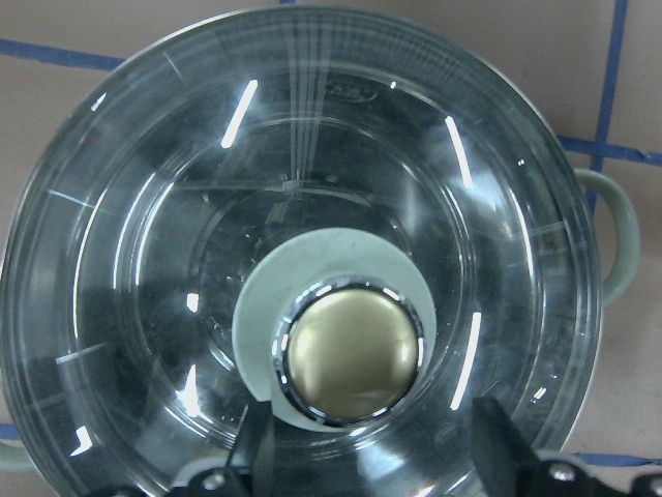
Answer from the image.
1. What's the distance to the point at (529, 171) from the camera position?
20.2 centimeters
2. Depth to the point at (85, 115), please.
17.9 centimeters
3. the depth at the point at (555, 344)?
21.2 centimeters
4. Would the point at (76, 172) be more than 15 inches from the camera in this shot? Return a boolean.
false
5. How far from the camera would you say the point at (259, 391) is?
15.6 centimeters
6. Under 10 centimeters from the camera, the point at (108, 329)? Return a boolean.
false
